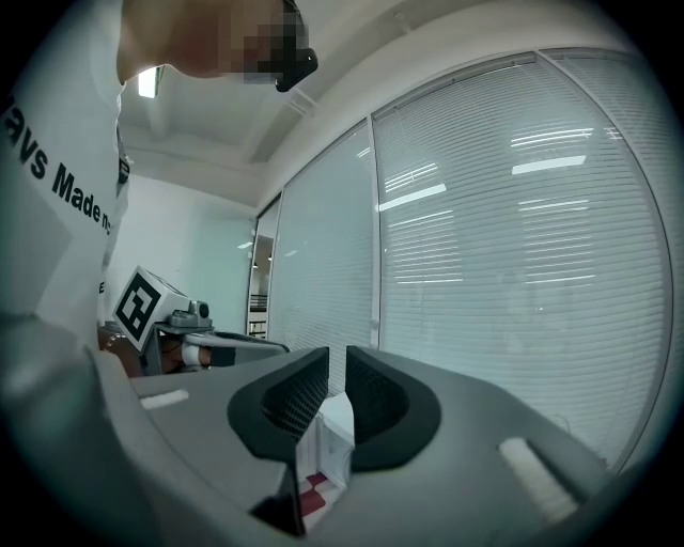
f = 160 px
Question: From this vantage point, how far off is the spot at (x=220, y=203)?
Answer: 2.10 m

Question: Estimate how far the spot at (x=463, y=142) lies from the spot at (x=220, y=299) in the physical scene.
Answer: 3.00 m

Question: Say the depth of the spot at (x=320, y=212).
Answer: 1.10 m

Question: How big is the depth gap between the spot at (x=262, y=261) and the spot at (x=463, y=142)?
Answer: 1.99 m

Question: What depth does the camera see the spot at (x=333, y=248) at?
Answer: 0.93 m

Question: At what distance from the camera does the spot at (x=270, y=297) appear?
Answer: 1.55 m

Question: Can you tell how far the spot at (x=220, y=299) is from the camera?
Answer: 2.07 m

